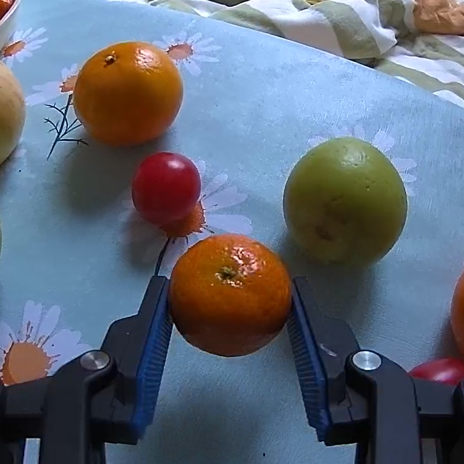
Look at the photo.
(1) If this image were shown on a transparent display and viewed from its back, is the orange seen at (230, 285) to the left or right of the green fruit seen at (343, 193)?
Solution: right
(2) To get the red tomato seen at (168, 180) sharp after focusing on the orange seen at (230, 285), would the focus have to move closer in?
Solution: no
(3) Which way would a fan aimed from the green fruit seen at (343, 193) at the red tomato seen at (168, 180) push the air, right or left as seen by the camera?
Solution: left
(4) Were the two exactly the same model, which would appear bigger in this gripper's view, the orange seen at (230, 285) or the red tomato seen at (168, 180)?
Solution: the orange
